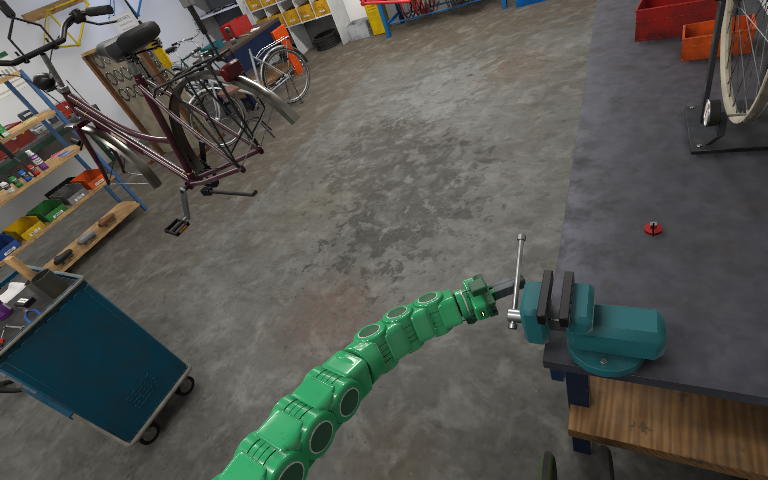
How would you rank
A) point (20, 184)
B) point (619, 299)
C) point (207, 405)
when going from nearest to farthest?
point (619, 299) → point (207, 405) → point (20, 184)

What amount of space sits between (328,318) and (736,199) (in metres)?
1.95

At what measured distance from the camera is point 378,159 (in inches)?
144.14

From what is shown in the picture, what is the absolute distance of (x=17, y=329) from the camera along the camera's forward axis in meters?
1.73

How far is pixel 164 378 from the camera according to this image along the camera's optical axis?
219.9 cm

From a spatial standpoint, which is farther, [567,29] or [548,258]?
[567,29]

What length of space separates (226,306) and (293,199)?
3.898 ft

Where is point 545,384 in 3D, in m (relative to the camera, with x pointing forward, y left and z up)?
(1.728, -0.685, -0.613)

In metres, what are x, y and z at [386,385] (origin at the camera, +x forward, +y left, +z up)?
(1.979, -0.012, -0.707)

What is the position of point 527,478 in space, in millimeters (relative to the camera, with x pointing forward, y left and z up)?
(1503, -529, -880)

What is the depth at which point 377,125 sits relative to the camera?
4.20m

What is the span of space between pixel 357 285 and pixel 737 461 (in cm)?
187.8

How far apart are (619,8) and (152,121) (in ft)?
18.31

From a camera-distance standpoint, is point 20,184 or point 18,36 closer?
point 20,184

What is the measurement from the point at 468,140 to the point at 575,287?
273.7cm

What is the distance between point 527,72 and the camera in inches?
154.37

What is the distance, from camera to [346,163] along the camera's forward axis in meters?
3.81

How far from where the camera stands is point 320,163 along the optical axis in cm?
400.0

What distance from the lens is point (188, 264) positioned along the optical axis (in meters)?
3.45

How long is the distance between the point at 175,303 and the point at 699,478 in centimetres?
316.5

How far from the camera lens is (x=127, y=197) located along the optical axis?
202.97 inches

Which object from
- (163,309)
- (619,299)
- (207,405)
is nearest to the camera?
(619,299)

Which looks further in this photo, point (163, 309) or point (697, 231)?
point (163, 309)
